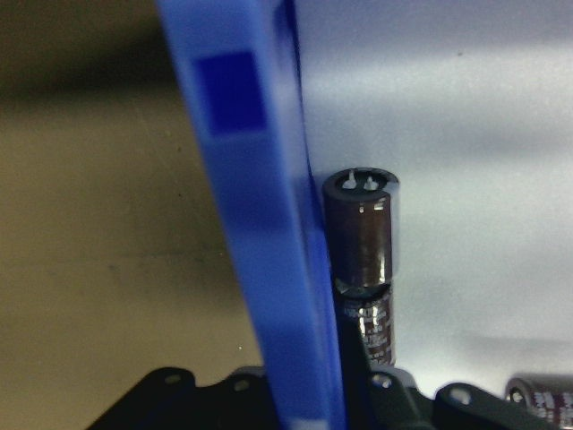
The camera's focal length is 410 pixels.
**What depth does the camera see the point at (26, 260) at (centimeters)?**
Roughly 27.7 centimeters

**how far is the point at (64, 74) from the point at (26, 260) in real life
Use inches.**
Roughly 5.1 inches

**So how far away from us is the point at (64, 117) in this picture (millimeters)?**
Roughly 238 millimeters

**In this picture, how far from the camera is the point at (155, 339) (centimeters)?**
Roughly 32.4 centimeters

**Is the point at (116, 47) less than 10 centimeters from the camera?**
No

